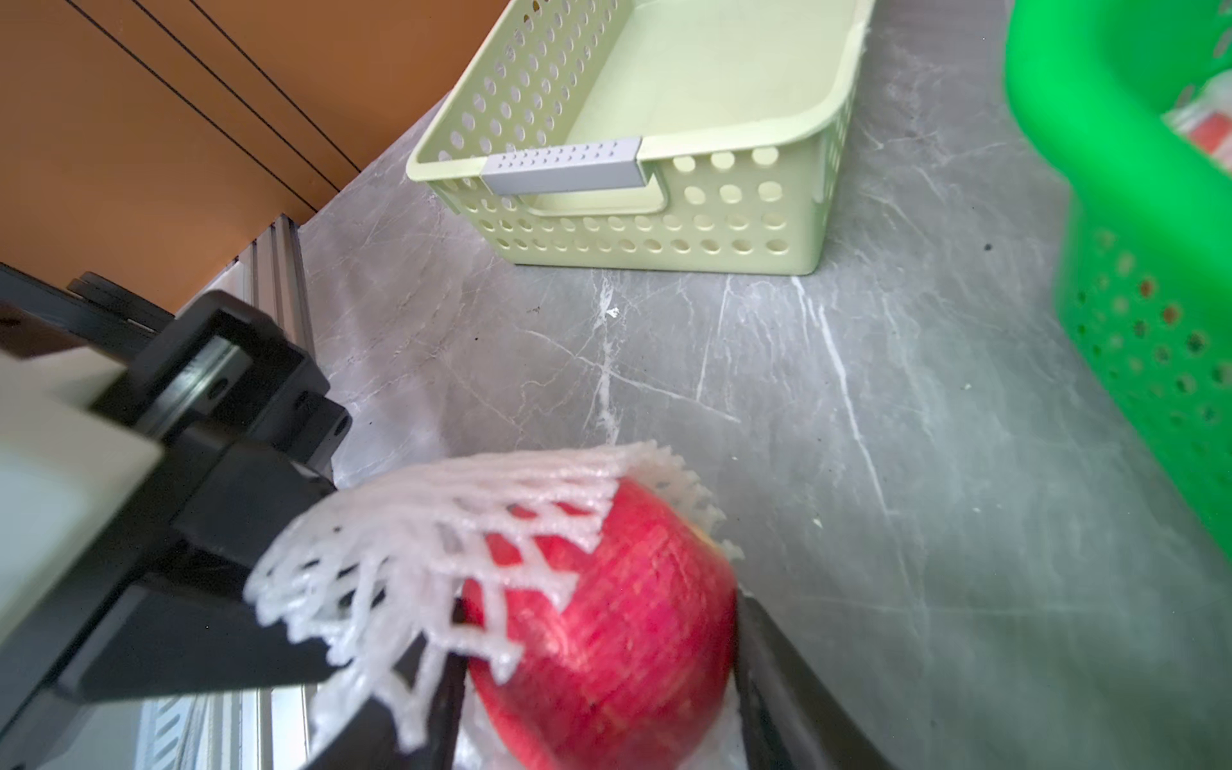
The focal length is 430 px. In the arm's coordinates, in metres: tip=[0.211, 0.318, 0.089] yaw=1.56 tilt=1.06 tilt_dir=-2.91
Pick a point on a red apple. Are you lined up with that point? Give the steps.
Red apple: pixel (599, 620)
Where the gripper would land if lowered vertically: (606, 622)
Gap right in the picture ~ 0.008 m
Gap up in the picture ~ -0.001 m
Picture right, in the arm's axes = (cos(yaw), sin(yaw)) = (cos(1.56), sin(1.56)) = (0.011, 1.000)
Picture up, in the arm's axes = (-sin(yaw), cos(yaw)) = (-1.000, 0.011)
Move = gap right * picture right + gap up * picture up = 0.008 * (0.011, 1.000) + (-0.001) * (-1.000, 0.011) = (0.001, 0.008) m
Target = tip + move = (0.211, 0.318) + (0.001, 0.008) = (0.212, 0.326) m
Distance to move = sqrt(0.001**2 + 0.008**2) = 0.008 m
Lined up (within 0.02 m)? 0.008 < 0.02, so yes
